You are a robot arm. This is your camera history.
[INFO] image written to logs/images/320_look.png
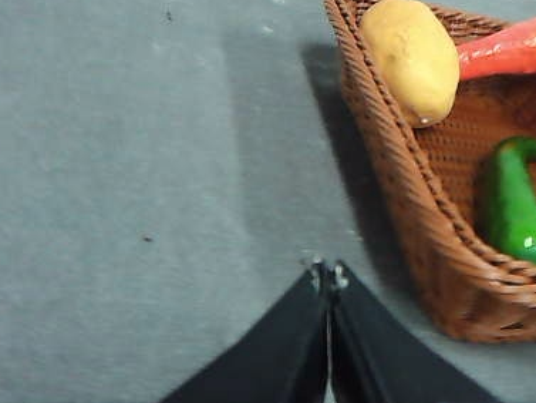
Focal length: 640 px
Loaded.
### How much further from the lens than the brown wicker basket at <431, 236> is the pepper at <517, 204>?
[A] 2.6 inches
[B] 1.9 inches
[A]

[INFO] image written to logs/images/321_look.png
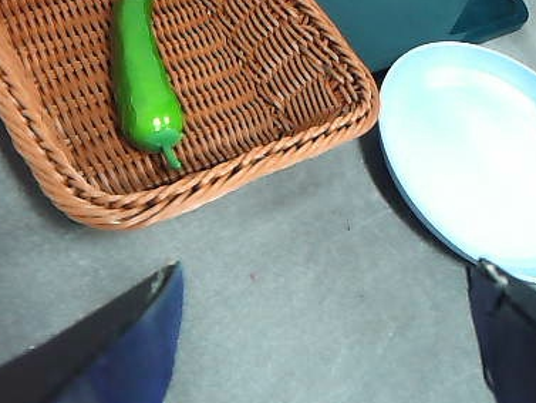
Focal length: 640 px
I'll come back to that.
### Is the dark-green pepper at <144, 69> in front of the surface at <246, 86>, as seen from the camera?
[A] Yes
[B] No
[A]

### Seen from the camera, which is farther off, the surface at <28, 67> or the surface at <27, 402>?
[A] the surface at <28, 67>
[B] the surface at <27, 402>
[A]

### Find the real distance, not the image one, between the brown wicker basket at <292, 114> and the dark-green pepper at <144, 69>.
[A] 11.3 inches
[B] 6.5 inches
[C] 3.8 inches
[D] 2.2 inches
[C]

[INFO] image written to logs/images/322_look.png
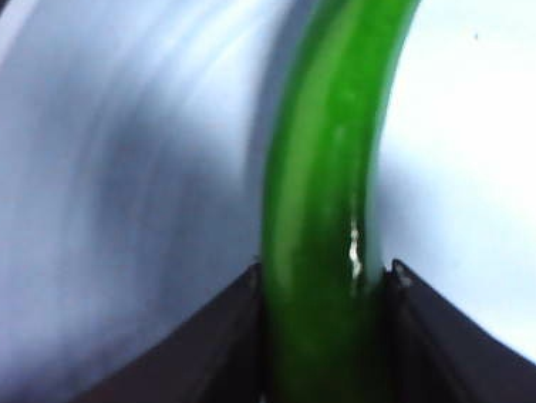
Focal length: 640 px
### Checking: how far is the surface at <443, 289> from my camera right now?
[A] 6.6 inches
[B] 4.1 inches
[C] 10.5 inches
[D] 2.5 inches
[A]

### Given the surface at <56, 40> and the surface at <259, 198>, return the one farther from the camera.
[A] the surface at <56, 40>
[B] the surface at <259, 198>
[B]

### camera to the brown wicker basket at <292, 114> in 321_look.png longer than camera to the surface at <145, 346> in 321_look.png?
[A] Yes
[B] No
[A]

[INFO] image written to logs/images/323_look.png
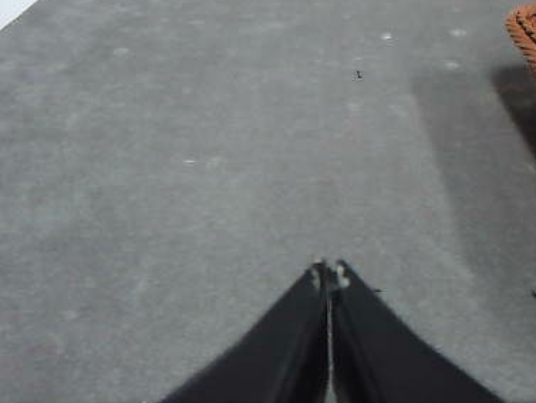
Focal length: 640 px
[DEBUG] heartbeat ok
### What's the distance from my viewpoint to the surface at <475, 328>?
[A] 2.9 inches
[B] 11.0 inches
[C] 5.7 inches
[B]

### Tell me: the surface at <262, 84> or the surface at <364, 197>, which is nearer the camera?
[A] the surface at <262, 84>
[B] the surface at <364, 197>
[B]

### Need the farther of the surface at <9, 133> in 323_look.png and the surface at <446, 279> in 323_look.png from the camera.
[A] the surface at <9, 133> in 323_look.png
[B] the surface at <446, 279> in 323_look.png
[A]

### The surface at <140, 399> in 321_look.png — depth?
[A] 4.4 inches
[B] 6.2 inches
[A]

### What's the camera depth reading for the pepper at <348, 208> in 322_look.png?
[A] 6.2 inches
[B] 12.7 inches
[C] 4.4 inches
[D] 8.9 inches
[C]

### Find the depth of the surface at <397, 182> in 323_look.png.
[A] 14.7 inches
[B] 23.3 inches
[A]

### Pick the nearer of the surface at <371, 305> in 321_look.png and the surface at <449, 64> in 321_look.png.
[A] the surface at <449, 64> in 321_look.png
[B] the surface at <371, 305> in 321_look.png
[B]

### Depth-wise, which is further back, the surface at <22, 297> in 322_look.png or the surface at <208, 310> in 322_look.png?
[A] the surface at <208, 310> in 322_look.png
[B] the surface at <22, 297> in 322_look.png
[B]

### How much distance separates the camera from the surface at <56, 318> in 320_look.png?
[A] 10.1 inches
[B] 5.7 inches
[A]

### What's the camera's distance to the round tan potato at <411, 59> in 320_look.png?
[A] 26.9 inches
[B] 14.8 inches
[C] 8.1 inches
[B]

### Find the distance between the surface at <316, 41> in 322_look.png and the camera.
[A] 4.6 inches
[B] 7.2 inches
[A]

